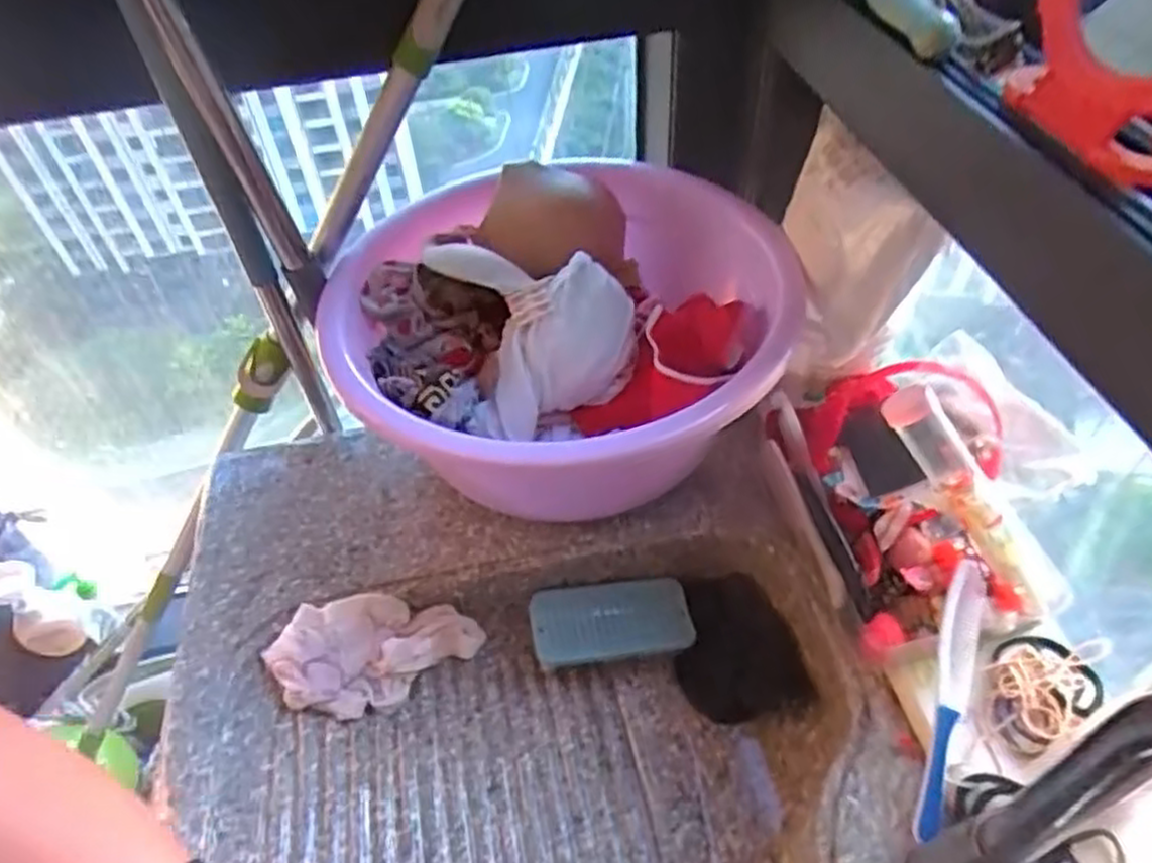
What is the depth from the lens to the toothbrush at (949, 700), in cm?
50.5
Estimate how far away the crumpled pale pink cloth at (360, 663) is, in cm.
61.5
